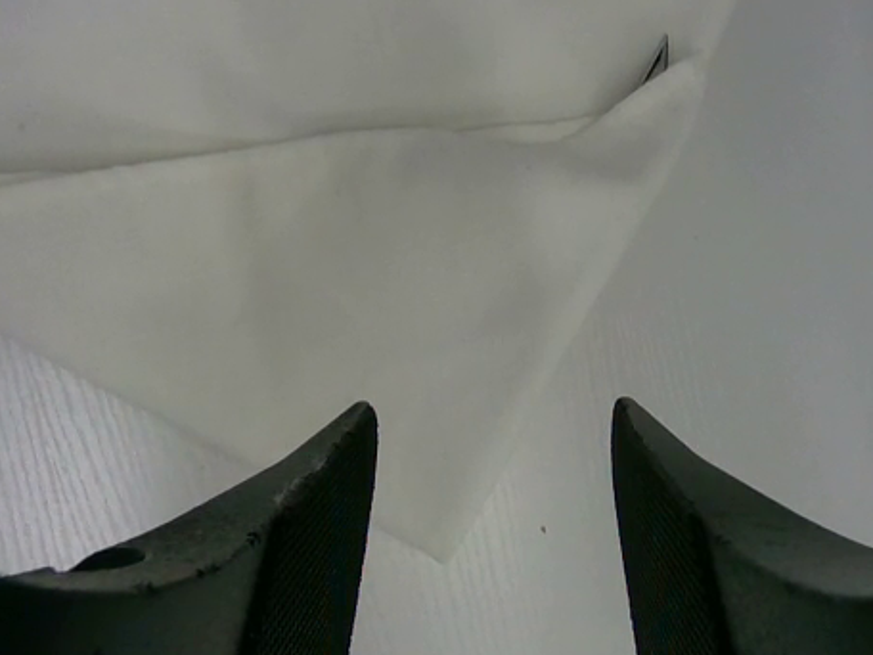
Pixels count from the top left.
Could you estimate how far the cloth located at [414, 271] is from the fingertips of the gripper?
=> About 146 millimetres.
